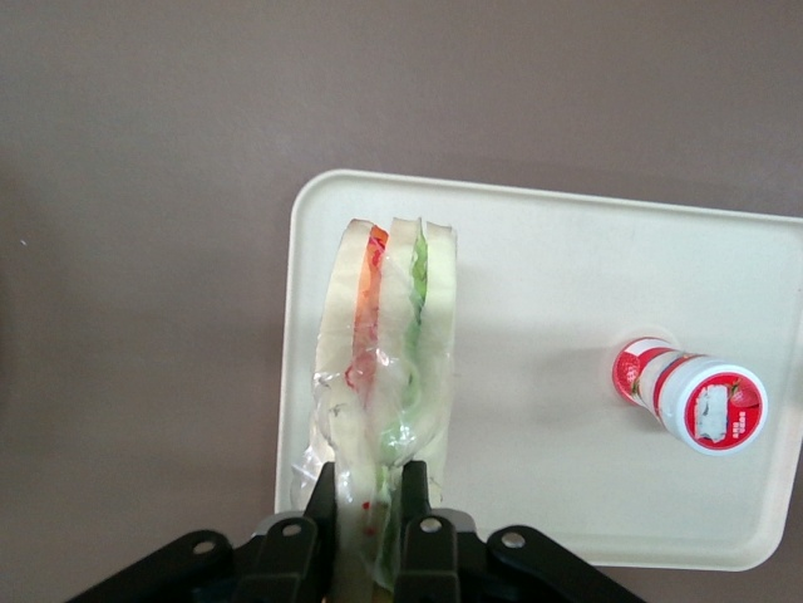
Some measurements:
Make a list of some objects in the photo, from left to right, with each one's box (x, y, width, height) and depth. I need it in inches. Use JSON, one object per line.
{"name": "white plastic tray", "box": [276, 171, 527, 399], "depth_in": 13.3}
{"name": "red white plastic bottle", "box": [612, 338, 156, 118], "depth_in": 10.8}

